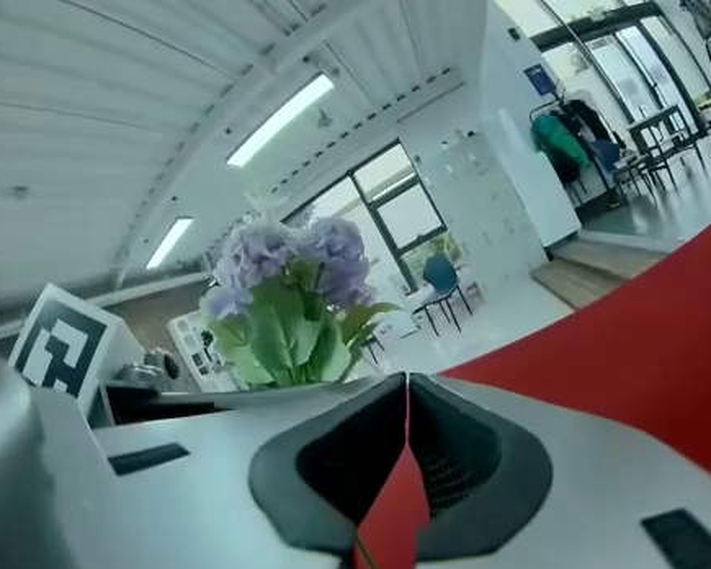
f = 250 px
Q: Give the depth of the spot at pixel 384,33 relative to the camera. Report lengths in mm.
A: 1567 millimeters.
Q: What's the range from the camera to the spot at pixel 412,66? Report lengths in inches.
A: 83.2 inches.
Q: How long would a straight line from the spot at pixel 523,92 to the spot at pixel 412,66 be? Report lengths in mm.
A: 1522 millimeters.
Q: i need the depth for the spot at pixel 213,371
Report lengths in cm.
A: 367.7 centimeters.
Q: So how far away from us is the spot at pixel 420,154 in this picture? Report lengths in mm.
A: 2817 millimeters.
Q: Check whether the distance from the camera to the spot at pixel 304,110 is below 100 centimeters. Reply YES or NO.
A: NO.
